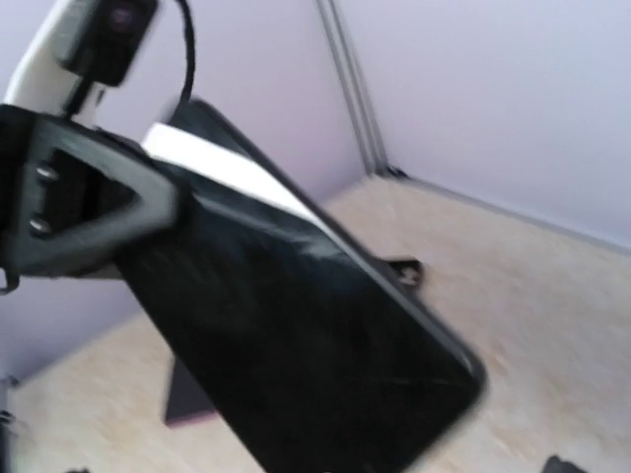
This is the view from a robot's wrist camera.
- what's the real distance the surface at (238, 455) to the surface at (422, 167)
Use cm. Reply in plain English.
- The distance of the surface at (238, 455) from the surface at (422, 167) is about 57.4 cm.
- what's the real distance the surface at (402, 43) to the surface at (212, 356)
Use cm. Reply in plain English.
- The distance of the surface at (402, 43) from the surface at (212, 356) is about 68.5 cm.
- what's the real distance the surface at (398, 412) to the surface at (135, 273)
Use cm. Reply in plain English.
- The distance of the surface at (398, 412) from the surface at (135, 273) is about 10.0 cm.
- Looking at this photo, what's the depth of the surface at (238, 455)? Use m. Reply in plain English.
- The camera is separated from the surface at (238, 455) by 0.462 m.
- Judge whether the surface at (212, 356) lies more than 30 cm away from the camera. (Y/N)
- N.
